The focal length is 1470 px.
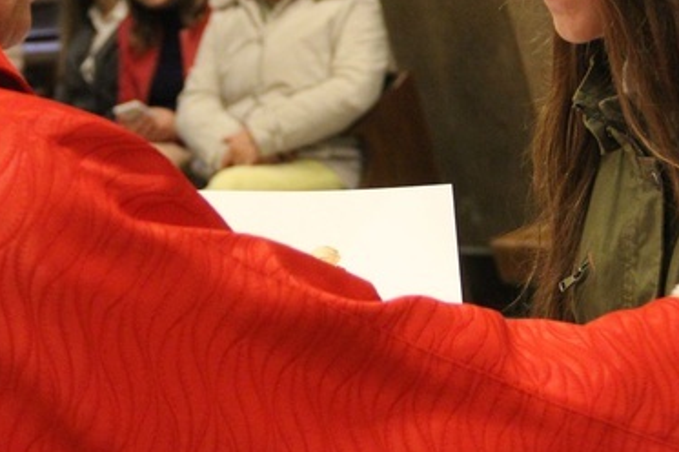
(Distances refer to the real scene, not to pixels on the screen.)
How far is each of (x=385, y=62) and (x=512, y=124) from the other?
19.7 inches

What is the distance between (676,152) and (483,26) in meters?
2.99

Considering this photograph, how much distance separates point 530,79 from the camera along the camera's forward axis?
419cm

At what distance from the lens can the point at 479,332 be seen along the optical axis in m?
1.25

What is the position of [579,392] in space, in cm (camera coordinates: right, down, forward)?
(20, 14, 126)

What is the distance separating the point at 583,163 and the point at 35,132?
0.75 m

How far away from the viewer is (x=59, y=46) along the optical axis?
5.09 meters

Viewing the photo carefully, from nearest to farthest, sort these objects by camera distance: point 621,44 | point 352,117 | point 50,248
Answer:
point 50,248, point 621,44, point 352,117

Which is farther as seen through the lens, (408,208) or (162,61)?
(162,61)

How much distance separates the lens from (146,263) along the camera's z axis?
1.15 m

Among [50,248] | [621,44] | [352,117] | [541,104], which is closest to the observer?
[50,248]

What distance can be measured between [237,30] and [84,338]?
3.23 metres

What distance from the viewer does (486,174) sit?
4.45m

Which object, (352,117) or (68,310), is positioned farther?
(352,117)

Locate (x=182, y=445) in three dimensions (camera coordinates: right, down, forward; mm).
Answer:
(-121, 170, 1150)

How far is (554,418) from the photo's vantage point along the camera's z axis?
1.24m

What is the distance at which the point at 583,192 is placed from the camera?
1687 millimetres

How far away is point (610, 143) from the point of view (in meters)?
1.65

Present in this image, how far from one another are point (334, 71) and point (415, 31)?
1.98 feet

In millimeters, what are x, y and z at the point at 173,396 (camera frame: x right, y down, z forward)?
(-129, 132, 1148)

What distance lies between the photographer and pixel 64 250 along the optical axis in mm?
1124

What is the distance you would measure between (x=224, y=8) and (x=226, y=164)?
518 millimetres

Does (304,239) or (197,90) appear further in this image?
(197,90)
